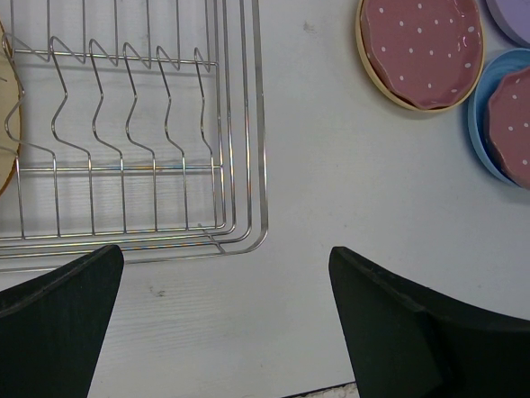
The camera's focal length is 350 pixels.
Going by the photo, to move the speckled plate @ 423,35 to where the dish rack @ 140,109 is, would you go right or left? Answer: left
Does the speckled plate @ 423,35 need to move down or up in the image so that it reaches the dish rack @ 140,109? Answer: down
